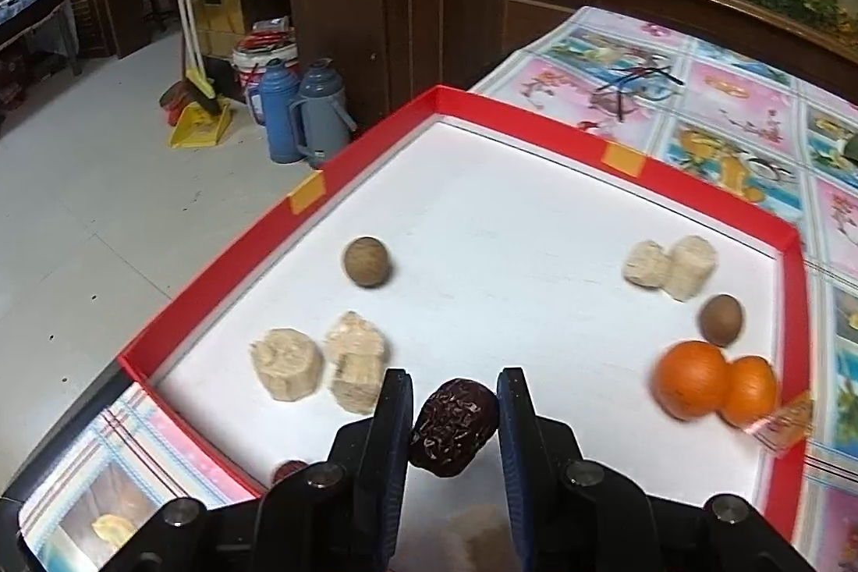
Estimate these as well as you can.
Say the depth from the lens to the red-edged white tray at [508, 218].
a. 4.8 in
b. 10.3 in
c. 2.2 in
b. 10.3 in

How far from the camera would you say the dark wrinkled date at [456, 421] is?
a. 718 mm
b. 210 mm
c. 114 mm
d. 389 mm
c. 114 mm

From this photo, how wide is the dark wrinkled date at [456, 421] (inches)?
0.7 in

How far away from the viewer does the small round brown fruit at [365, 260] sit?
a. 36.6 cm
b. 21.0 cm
b. 21.0 cm

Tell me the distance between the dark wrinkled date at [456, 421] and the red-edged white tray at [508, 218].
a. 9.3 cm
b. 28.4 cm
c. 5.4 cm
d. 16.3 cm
d. 16.3 cm

